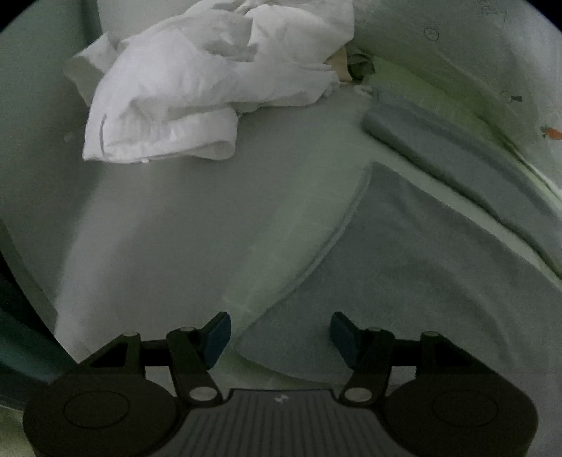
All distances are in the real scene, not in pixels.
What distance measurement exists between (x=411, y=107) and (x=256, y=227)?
0.40 m

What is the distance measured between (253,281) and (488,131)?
591mm

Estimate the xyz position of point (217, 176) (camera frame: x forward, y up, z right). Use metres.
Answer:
(0.243, 0.074, -0.061)

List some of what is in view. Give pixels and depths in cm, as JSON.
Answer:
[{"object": "curved bottom hem", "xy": [337, 243], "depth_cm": 21.3}, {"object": "crumpled white garment", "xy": [197, 88], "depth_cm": 19.2}]

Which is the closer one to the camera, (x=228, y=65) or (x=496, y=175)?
(x=228, y=65)

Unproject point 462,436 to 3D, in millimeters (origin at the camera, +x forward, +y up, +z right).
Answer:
(36, -40, 39)

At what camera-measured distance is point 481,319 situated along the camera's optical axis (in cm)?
18.3

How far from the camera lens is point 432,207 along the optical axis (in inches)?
9.87

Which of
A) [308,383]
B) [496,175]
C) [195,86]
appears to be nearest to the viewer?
[308,383]

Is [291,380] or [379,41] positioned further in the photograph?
[379,41]

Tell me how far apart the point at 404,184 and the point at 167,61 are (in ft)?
0.89

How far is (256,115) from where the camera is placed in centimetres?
31.2

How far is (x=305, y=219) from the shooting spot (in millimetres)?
223

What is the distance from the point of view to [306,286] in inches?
7.47

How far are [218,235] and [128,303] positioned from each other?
0.09 metres

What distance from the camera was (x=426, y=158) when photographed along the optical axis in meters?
0.30

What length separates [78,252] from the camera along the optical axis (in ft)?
0.61

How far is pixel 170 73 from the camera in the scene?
169 mm
